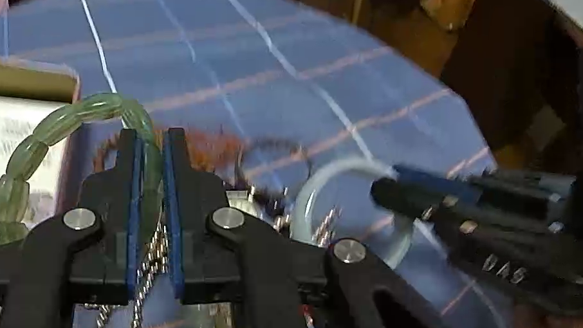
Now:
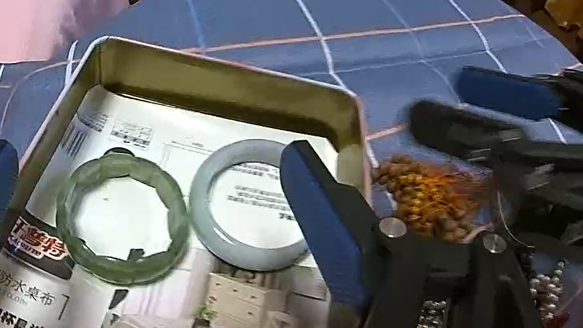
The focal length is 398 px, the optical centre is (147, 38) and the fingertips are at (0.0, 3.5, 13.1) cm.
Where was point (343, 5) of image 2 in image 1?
[130, 23]
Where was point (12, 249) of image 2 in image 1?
out of view
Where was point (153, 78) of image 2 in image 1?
out of view
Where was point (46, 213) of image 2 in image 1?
out of view
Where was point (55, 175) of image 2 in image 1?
out of view
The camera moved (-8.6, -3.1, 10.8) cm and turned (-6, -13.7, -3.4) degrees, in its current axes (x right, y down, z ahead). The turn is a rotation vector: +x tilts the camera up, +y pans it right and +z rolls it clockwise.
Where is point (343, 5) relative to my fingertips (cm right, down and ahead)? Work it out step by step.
Same point in image 1: (130, 23)
Lens distortion: too large to triangulate
Estimated depth ~ 31.1 cm
Right of the camera ~ 16.9 cm
Down from the camera ~ -2.9 cm
From the fingertips = (right, down, depth) - fingertips = (16.9, -2.9, 31.1) - (0.0, 3.5, 13.1) = (16.9, -6.4, 18.0) cm
Is that point where the fingertips would close? no
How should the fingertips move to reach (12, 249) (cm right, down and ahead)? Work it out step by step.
Same point in image 1: out of view, so can't triangulate
Estimated depth ~ 15.4 cm
Right of the camera ~ -6.1 cm
Down from the camera ~ 9.5 cm
From the fingertips = (right, down, depth) - fingertips = (-6.1, 9.5, 15.4) - (0.0, 3.5, 13.1) = (-6.1, 6.0, 2.3) cm
Is that point where the fingertips would close? no
